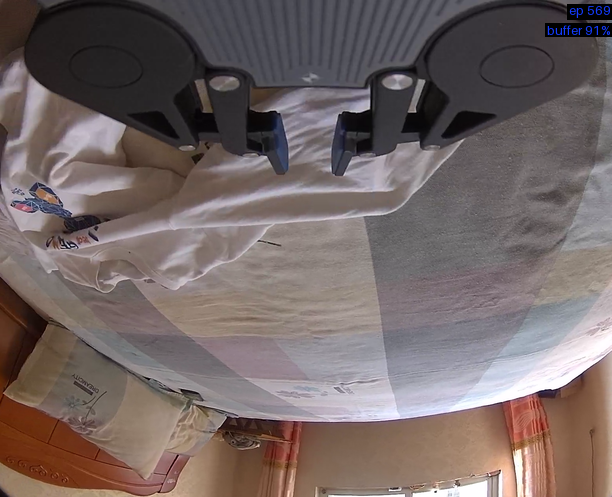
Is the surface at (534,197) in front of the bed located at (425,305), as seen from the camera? yes
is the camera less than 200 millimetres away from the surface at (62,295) no
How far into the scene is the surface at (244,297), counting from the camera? 377 millimetres
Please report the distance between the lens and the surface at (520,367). 560 millimetres
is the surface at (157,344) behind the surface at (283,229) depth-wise yes
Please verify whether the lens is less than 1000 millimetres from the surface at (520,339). yes
